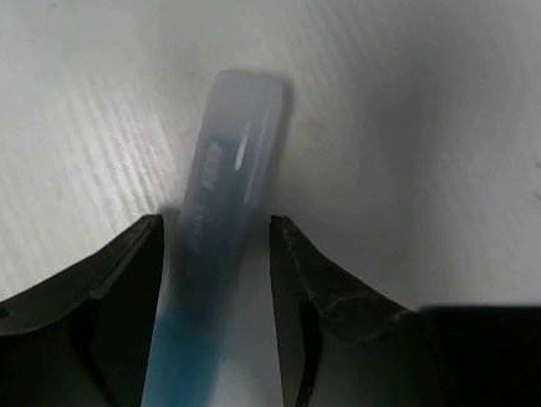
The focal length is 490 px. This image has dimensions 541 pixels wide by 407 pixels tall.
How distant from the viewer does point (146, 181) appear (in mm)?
150

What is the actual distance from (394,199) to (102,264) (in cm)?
9.0

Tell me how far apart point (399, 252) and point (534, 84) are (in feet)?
0.207

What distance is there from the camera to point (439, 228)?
15.3 centimetres

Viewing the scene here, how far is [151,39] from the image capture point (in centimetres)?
14.4

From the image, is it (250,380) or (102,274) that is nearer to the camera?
(102,274)

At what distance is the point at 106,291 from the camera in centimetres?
8.6

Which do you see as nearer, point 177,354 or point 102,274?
point 102,274

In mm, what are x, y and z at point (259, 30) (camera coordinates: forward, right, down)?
(144, -3, -52)

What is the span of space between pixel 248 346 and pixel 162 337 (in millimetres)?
28

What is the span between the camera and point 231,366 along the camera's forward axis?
15.9 centimetres

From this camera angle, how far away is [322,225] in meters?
0.152

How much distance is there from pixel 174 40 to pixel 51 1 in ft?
0.133

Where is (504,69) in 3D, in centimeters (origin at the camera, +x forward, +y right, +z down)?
(14.6, 6.9, -4.0)

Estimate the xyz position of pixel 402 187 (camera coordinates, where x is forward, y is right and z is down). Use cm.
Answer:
(15.1, 4.0, -0.5)

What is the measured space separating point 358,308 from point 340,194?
7.3 cm

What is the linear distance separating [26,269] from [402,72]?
0.133 meters

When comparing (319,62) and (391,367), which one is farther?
(319,62)

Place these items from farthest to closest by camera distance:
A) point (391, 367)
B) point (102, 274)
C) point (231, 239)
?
1. point (231, 239)
2. point (102, 274)
3. point (391, 367)

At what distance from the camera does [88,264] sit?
100mm

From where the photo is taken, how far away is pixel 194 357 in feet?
0.486

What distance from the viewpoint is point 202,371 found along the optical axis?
15.0 cm

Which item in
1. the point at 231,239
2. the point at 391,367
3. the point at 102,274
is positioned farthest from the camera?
the point at 231,239
